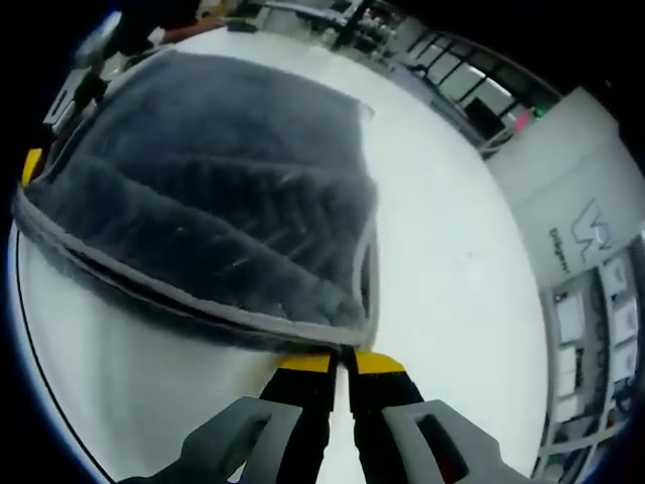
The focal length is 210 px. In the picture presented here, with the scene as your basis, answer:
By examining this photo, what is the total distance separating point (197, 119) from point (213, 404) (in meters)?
0.204

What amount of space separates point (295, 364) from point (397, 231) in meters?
0.148

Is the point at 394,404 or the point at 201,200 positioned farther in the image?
the point at 201,200

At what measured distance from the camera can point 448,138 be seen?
523mm

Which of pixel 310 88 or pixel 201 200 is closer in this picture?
pixel 201 200

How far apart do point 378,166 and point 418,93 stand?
2330 mm

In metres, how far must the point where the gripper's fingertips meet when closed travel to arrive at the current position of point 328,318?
0.031

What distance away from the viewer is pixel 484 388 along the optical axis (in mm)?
169

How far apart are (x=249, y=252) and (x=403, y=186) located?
0.634 feet

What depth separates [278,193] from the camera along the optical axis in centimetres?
13.3

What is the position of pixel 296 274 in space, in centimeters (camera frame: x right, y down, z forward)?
(-2.1, 1.3, 11.8)

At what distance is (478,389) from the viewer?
164 millimetres

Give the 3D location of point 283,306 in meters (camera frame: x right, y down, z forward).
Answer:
(-0.026, 0.027, 0.103)

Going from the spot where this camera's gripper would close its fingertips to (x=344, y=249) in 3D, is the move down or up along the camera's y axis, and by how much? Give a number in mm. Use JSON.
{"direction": "up", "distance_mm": 57}

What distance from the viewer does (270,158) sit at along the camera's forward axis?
143mm

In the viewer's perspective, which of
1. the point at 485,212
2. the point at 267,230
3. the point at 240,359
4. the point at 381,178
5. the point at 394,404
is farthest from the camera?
the point at 485,212

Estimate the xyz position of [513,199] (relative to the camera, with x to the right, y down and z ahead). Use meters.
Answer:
(2.019, -0.601, 1.742)

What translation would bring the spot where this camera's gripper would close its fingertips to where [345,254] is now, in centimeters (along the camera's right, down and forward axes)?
(-0.5, -5.4, 1.2)

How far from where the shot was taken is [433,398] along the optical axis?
13.5 cm

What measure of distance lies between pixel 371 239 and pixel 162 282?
0.454 ft

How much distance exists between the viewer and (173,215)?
0.309ft

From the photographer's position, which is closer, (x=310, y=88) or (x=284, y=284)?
(x=284, y=284)

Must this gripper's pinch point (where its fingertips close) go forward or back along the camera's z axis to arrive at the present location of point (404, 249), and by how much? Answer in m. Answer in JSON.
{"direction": "forward", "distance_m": 0.058}

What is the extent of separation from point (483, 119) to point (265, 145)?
364.2cm

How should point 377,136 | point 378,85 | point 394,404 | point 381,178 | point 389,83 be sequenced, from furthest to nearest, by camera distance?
point 389,83, point 378,85, point 377,136, point 381,178, point 394,404

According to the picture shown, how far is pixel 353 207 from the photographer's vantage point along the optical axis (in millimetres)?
161

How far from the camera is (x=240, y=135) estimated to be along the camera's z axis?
138 mm
